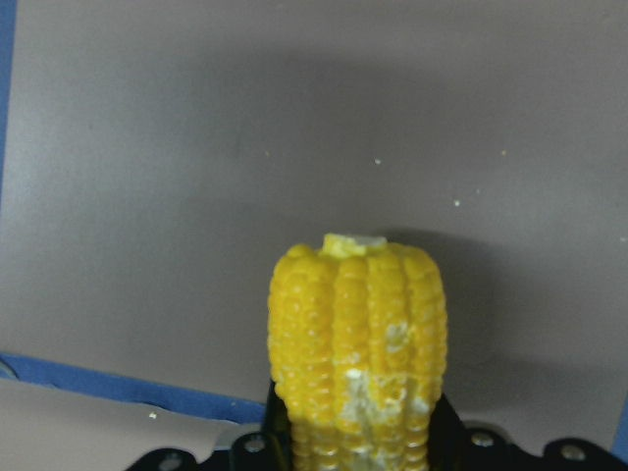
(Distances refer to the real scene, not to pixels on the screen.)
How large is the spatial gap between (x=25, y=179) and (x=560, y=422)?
208 millimetres

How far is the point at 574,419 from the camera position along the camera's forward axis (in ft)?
0.545

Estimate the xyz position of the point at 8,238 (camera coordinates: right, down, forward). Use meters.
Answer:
(-0.110, 0.001, 0.161)

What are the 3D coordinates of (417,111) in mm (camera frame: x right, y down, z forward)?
(31, -41, 150)

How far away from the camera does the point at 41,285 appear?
0.163 m

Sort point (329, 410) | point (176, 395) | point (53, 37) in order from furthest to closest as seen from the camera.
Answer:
point (176, 395) → point (53, 37) → point (329, 410)

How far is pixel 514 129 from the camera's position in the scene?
15.1 centimetres

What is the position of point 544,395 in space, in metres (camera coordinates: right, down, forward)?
(0.080, 0.058, 0.165)

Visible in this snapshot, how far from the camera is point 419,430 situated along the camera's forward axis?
121mm

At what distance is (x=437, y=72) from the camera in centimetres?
14.9

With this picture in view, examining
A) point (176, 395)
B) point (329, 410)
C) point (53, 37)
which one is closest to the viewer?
point (329, 410)

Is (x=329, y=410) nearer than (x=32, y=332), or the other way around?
(x=329, y=410)

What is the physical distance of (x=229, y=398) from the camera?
0.169 metres

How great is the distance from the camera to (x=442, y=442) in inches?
4.56

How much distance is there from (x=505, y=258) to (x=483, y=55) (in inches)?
2.65

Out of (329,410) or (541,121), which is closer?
(329,410)

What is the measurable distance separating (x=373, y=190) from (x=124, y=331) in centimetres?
10.2

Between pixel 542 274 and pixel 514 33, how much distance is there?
0.080 metres

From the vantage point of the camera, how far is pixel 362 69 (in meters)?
0.149

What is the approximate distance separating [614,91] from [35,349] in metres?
0.220

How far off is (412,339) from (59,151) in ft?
0.426

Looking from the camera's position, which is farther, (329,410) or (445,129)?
(445,129)

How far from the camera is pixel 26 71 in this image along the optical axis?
0.150 metres
